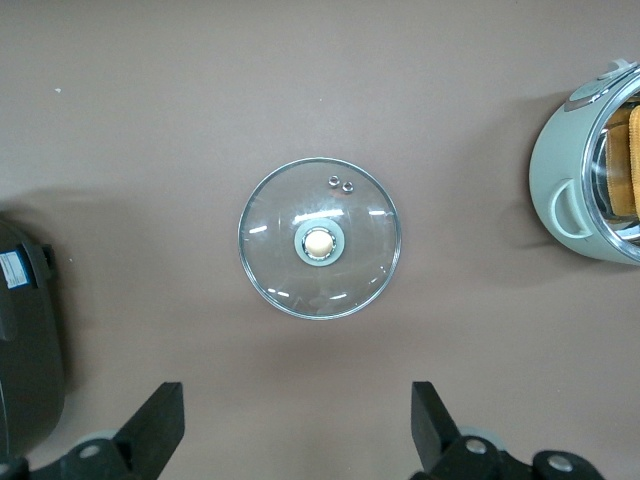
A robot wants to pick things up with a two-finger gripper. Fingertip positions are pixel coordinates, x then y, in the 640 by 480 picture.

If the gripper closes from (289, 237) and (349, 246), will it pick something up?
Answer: Yes

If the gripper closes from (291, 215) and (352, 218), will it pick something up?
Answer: No

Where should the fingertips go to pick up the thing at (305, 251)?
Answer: [[289, 239], [350, 244]]

